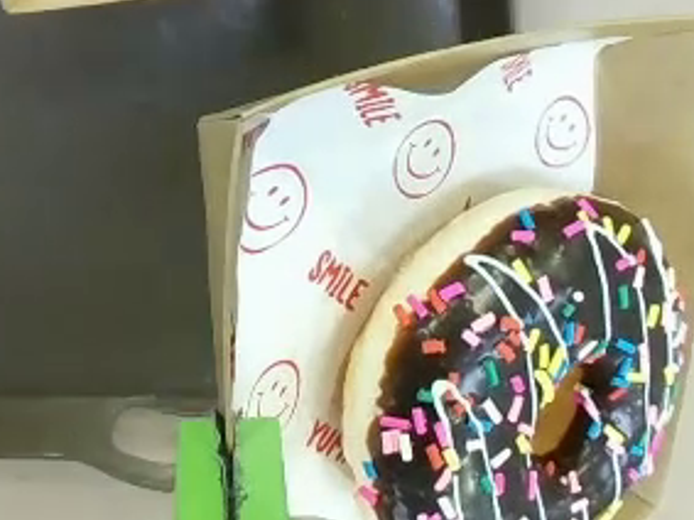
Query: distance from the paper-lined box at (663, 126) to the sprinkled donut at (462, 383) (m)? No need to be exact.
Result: Approximately 0.07 m.
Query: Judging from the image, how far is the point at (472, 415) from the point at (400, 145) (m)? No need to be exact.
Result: About 0.05 m, straight-line.
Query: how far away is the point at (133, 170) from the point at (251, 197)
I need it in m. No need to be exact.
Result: The distance is about 0.24 m.
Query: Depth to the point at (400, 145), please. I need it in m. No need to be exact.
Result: Looks like 0.15 m.
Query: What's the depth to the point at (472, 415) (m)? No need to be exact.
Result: About 0.17 m.
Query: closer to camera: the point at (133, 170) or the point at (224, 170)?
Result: The point at (224, 170).
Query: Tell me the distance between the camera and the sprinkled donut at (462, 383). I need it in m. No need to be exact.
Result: Looks like 0.17 m.
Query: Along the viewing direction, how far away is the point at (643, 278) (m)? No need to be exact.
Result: Estimated at 0.18 m.
